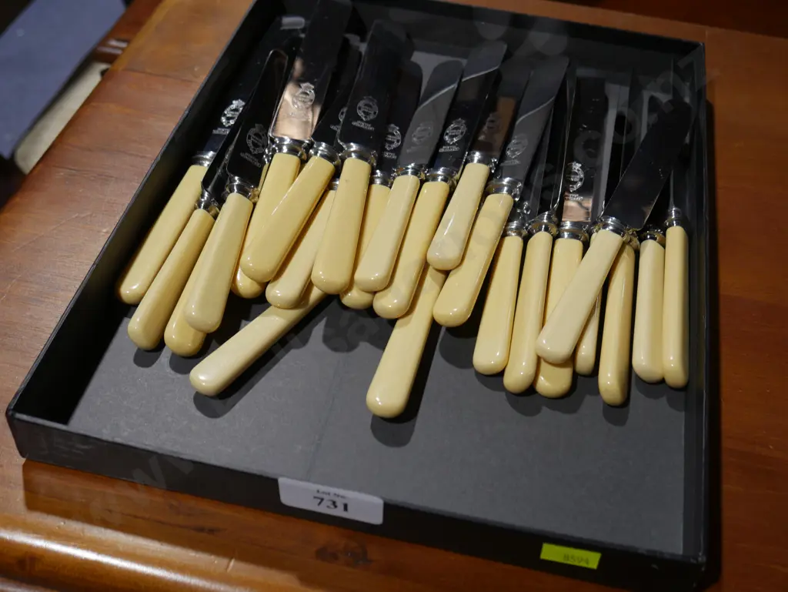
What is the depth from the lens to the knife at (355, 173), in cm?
54.7
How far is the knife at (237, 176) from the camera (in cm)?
54.1
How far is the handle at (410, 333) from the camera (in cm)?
47.1
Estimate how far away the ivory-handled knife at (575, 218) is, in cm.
52.8
